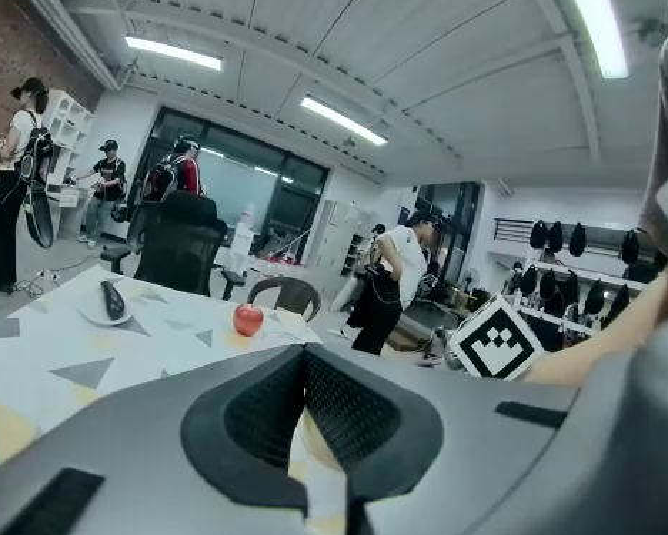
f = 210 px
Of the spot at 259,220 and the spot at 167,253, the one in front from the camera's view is the spot at 167,253.
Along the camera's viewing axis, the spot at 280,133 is 333 cm out.
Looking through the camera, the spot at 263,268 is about 356 cm away.
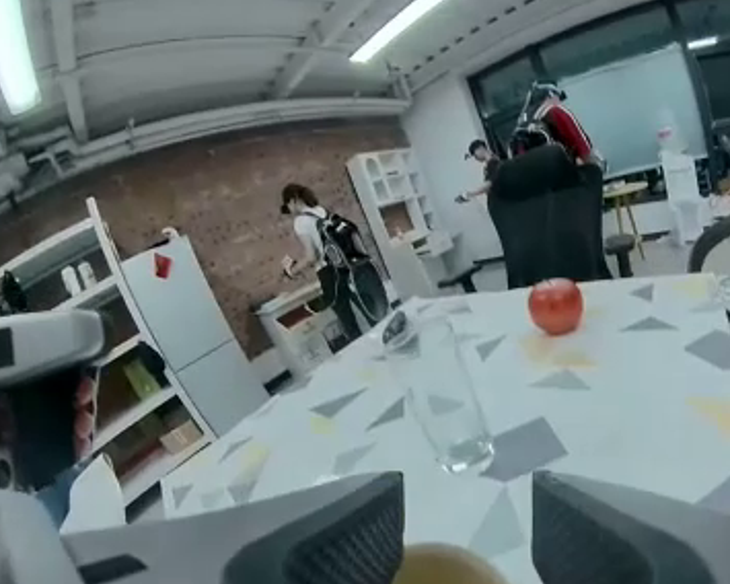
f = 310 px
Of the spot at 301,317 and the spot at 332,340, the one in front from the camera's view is the spot at 301,317.
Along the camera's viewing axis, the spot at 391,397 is 43 cm out.
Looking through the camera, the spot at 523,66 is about 308 cm away.
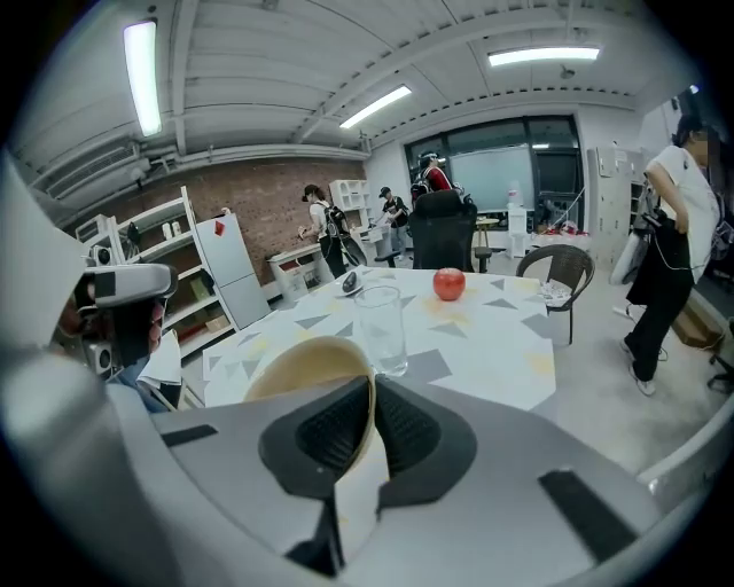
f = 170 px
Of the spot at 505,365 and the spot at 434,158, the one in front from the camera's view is the spot at 505,365.
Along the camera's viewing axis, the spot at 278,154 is 229 cm out.
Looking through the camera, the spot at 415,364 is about 26 cm away.
